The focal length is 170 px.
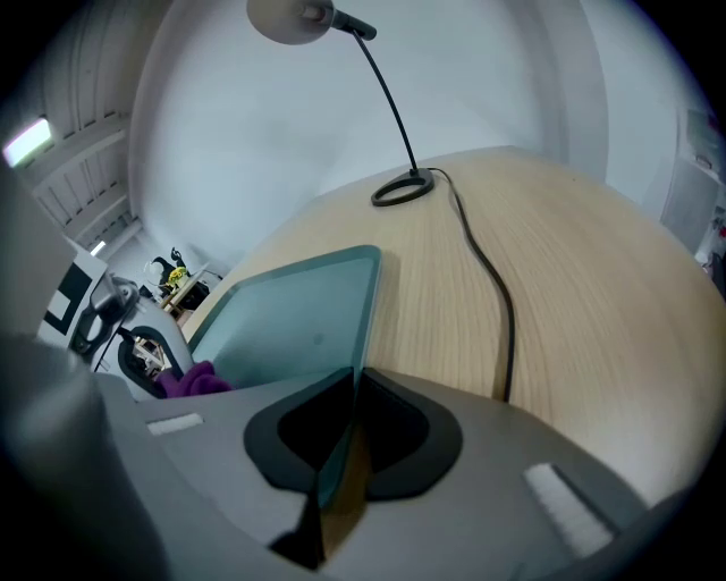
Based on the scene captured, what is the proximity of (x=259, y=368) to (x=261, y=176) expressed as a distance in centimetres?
117.4

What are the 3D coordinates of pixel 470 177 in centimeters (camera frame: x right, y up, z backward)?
(21.8, 22.5, -28.1)

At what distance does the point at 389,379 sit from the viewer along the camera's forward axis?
0.280 feet

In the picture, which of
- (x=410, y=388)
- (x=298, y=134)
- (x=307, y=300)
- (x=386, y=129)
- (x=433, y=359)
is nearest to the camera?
(x=410, y=388)

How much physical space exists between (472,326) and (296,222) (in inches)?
24.07

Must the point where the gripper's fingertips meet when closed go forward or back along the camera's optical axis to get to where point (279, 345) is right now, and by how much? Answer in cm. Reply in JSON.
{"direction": "forward", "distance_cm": 4.5}

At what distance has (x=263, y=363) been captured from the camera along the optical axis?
0.14 meters

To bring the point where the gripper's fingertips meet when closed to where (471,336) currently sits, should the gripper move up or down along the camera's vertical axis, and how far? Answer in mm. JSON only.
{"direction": "up", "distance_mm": 23}

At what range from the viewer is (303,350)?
0.14m

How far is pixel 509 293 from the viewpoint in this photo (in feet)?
0.32

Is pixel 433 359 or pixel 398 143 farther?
pixel 398 143

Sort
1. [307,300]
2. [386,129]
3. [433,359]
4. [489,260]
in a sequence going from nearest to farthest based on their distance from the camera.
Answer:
[433,359]
[489,260]
[307,300]
[386,129]

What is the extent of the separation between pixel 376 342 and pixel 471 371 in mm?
66

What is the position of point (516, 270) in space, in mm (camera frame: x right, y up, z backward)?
(119, 13, -107)

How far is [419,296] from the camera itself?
0.13 m

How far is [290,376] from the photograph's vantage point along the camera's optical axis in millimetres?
129

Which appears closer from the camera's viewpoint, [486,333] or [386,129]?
[486,333]

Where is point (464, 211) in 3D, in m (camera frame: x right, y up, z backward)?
(0.134, 0.101, -0.198)

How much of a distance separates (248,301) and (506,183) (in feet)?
1.55

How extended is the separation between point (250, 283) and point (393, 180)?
409mm

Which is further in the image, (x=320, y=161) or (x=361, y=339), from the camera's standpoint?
(x=320, y=161)

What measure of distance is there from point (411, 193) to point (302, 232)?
290 millimetres

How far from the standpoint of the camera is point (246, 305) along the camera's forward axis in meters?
0.24

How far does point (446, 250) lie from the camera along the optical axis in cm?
15.9

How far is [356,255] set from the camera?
212 millimetres

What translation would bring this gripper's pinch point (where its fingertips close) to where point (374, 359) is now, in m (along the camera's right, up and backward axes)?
(0.015, 0.003, -0.006)

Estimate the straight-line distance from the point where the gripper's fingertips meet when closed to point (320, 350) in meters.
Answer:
0.04
